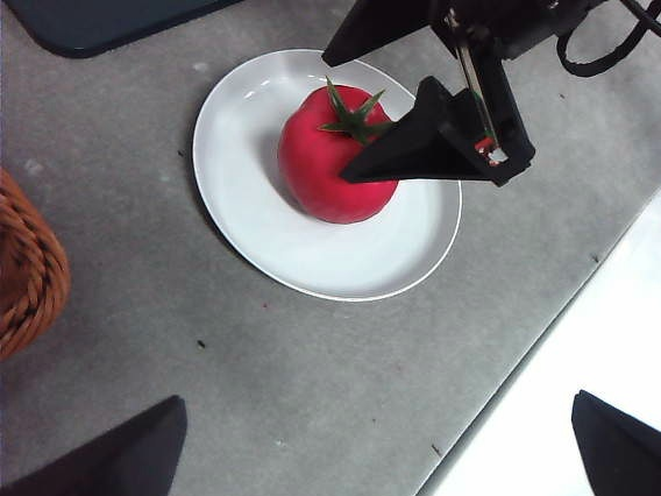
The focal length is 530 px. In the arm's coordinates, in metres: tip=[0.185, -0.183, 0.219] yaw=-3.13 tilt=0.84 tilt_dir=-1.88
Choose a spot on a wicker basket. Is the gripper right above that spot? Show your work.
Wicker basket: at (35, 270)
Spot straight below the gripper: (265, 475)
Gap right in the image: about -0.114 m
Gap up in the image: about 0.074 m
Image right, in the arm's axes = (cos(yaw), sin(yaw)) = (cos(-3.13), sin(-3.13)) = (-1.000, -0.012)
Image up, in the arm's axes = (-sin(yaw), cos(yaw)) = (0.012, -1.000)
Move = gap right * image right + gap up * image up = -0.114 * (-1.000, -0.012) + 0.074 * (0.012, -1.000) = (0.115, -0.073) m
Goal = tip + move = (0.185, -0.183) + (0.115, -0.073) = (0.300, -0.256) m
Length of the move = sqrt(0.115^2 + (-0.073)^2) = 0.136 m
Lined up (within 0.02 m)? 0.136 >= 0.02, so no
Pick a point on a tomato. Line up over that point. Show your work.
Tomato: at (340, 119)
Spot straight below the gripper: (265, 475)
Gap right in the image: about 0.016 m
Gap up in the image: about 0.194 m
Image right, in the arm's axes = (cos(yaw), sin(yaw)) = (cos(-3.13), sin(-3.13)) = (-1.000, -0.012)
Image up, in the arm's axes = (-sin(yaw), cos(yaw)) = (0.012, -1.000)
Move = gap right * image right + gap up * image up = 0.016 * (-1.000, -0.012) + 0.194 * (0.012, -1.000) = (-0.014, -0.194) m
Goal = tip + move = (0.185, -0.183) + (-0.014, -0.194) = (0.171, -0.377) m
Length of the move = sqrt((-0.014)^2 + (-0.194)^2) = 0.195 m
Lined up already (within 0.02 m)? 0.195 >= 0.02, so no
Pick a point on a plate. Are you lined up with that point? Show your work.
Plate: at (374, 259)
Spot straight below the gripper: (265, 475)
Gap right in the image: about 0.060 m
Gap up in the image: about 0.140 m
Image right, in the arm's axes = (cos(yaw), sin(yaw)) = (cos(-3.13), sin(-3.13)) = (-1.000, -0.012)
Image up, in the arm's axes = (-sin(yaw), cos(yaw)) = (0.012, -1.000)
Move = gap right * image right + gap up * image up = 0.060 * (-1.000, -0.012) + 0.140 * (0.012, -1.000) = (-0.058, -0.141) m
Goal = tip + move = (0.185, -0.183) + (-0.058, -0.141) = (0.127, -0.324) m
Length of the move = sqrt((-0.058)^2 + (-0.141)^2) = 0.152 m
Lined up (within 0.02 m)? 0.152 >= 0.02, so no
